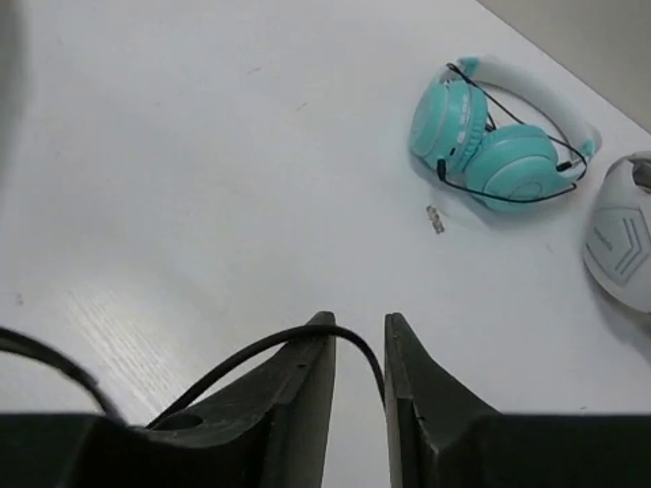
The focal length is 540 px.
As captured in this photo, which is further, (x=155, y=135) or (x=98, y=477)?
(x=155, y=135)

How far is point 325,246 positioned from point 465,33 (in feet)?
1.164

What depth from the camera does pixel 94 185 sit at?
1.493ft

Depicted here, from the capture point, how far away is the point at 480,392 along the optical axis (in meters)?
0.408

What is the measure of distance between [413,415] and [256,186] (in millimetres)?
414

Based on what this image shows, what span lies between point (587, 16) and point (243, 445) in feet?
2.169

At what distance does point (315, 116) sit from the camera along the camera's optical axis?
53.0 cm

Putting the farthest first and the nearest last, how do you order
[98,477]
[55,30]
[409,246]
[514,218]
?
[55,30] > [514,218] > [409,246] > [98,477]

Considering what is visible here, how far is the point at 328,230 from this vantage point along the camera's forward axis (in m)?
0.465

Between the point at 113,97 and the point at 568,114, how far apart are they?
45.7cm

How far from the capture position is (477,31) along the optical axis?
640 mm

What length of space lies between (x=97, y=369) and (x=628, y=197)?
441 millimetres

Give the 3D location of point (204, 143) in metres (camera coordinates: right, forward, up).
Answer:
(-0.107, 0.493, 0.090)

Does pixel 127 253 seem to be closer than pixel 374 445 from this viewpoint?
No

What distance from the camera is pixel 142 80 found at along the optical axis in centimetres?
52.0

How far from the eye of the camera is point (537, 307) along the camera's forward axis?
45.5 centimetres

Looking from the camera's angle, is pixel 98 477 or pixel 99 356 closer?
pixel 98 477

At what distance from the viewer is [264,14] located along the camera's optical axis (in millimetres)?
595

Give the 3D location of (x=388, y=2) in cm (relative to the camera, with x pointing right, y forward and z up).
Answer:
(7.6, 64.2, 29.1)

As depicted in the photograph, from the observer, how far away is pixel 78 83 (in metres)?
0.507

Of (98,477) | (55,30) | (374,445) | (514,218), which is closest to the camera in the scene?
(98,477)

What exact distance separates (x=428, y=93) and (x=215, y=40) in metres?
0.231

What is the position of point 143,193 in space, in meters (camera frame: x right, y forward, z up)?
(-0.149, 0.458, 0.041)
